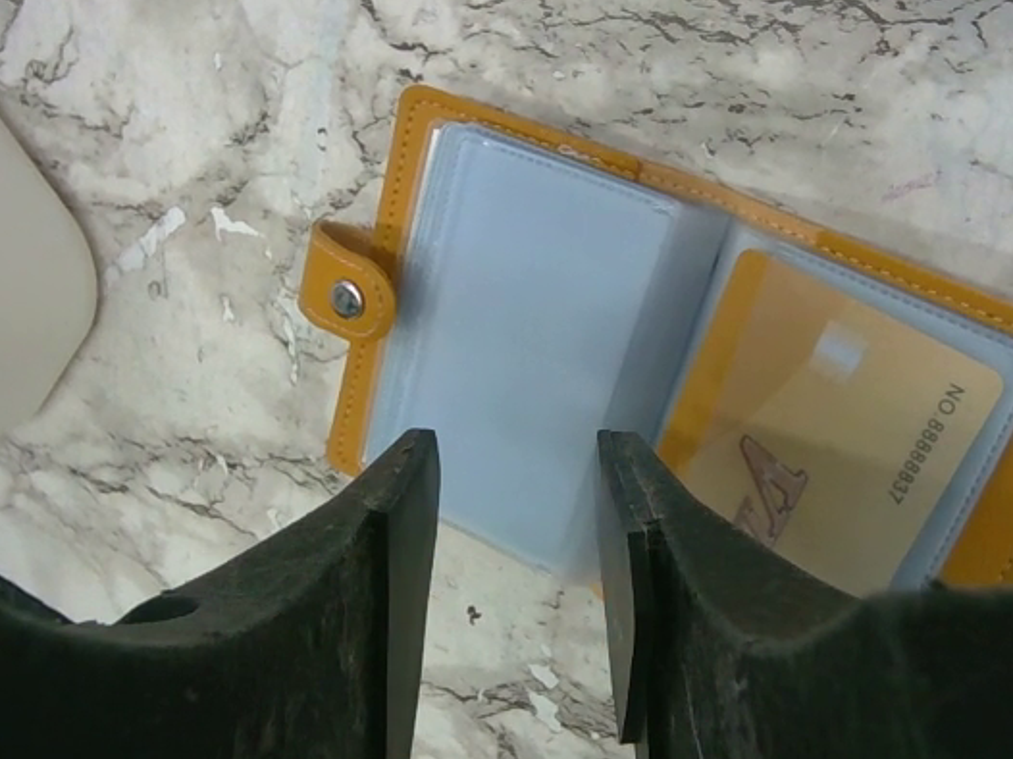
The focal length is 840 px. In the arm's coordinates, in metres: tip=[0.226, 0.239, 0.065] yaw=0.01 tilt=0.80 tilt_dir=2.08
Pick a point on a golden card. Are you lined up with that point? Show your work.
Golden card: at (831, 413)
Where the gripper would land if lowered vertically: (600, 396)
Offset right in the image ≈ 0.049 m
Offset up in the image ≈ 0.004 m
Image right, in the arm's axes = (cos(yaw), sin(yaw)) = (cos(0.01), sin(0.01)) = (1.000, 0.010)
Image up, in the arm's axes = (-sin(yaw), cos(yaw)) = (-0.010, 1.000)
Move = offset right × image right + offset up × image up = 0.049 × (1.000, 0.010) + 0.004 × (-0.010, 1.000) = (0.049, 0.004) m
New position = tip + move = (0.226, 0.239) + (0.049, 0.004) = (0.275, 0.243) m
Distance to move = √(0.049² + 0.004²) = 0.049 m
Lined up (within 0.02 m)? 0.049 ≥ 0.02, so no
